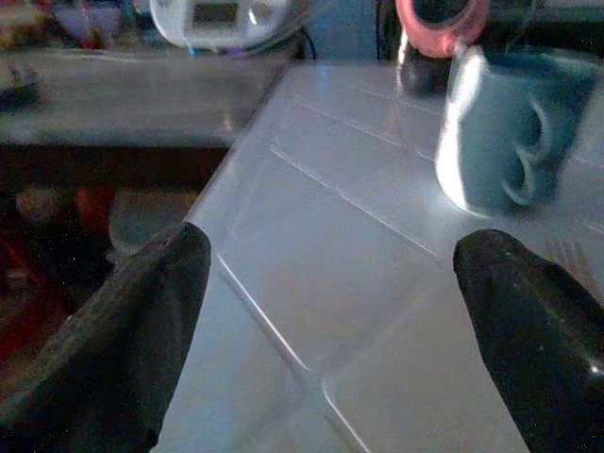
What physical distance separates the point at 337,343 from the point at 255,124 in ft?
0.96

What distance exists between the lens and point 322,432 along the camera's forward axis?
0.446ft

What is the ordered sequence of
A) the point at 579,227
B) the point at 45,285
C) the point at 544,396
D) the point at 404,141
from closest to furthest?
1. the point at 544,396
2. the point at 579,227
3. the point at 404,141
4. the point at 45,285

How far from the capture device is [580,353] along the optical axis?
61 mm

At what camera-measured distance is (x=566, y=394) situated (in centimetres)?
6.4

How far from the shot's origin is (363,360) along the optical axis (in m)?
0.16

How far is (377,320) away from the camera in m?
0.18

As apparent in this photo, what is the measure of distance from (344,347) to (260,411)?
0.04 metres

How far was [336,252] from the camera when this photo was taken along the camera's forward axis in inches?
8.77

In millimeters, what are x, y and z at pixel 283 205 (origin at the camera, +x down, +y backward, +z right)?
(-11, -268, -13)

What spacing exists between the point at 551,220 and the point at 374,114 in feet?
0.73

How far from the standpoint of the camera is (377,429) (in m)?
0.13

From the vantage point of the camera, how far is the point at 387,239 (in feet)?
0.76

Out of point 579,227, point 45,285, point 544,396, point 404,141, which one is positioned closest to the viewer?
point 544,396

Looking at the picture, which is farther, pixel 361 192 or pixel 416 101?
pixel 416 101

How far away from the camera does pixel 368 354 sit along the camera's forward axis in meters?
0.16

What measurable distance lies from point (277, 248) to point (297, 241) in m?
0.01

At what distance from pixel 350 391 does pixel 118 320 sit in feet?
0.37

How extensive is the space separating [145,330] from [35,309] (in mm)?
1074

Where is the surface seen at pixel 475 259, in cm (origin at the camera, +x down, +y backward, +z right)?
(0.9, -9.1, 4.1)

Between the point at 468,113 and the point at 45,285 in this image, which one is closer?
the point at 468,113

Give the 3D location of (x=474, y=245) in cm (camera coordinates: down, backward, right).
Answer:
(0.6, -9.4, 4.3)
